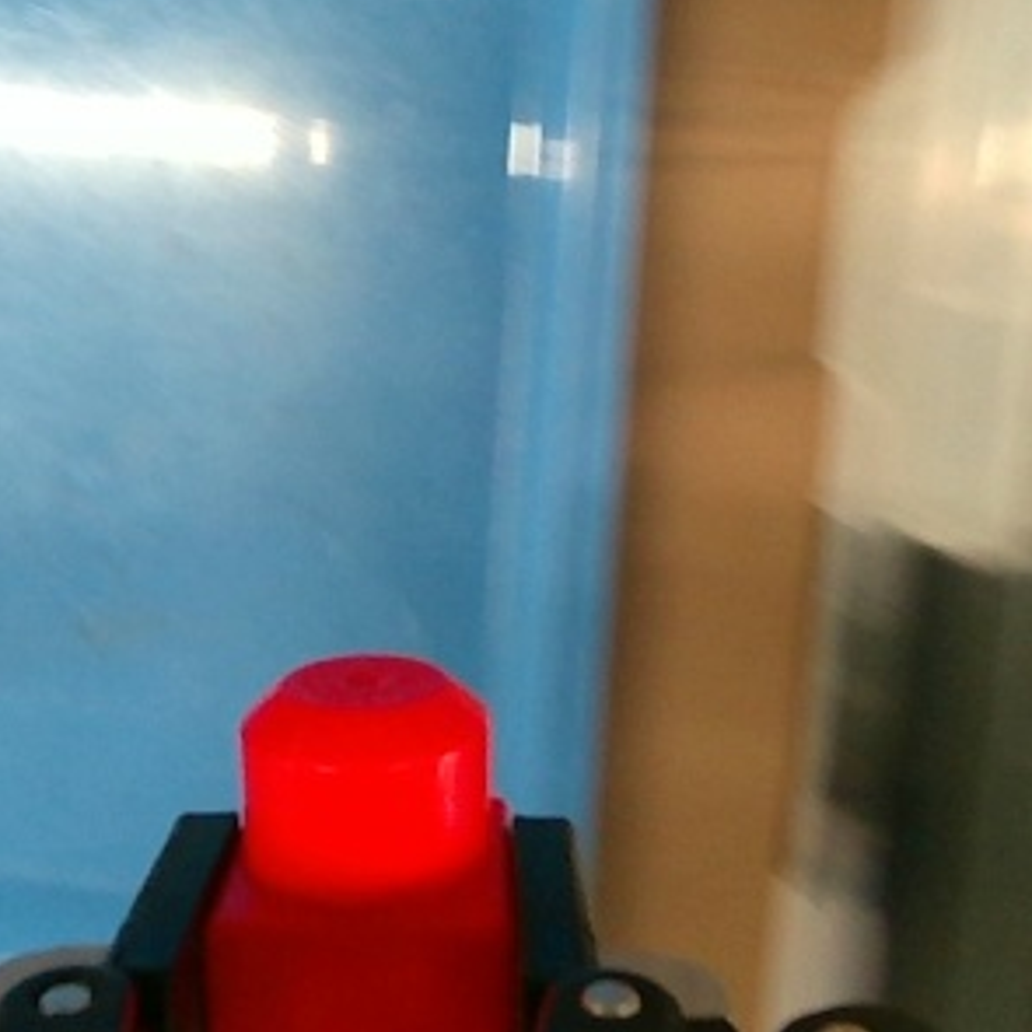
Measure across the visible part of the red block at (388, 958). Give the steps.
Real size ≈ 3.1 cm
Opposite edges: (208, 958), (519, 958)
Apparent size = 519 - 208 = 311 px
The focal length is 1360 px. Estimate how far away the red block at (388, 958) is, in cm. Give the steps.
Distance from the camera = focal length · real size / apparent size = 1360 · 3.1 / 311 = 13.6 cm
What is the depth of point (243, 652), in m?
0.356
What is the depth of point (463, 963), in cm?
13.1
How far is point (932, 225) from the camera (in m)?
0.178
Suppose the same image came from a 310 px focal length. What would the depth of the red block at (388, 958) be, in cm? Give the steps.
Distance from the camera = focal length · real size / apparent size = 310 · 3.1 / 311 = 3.1 cm
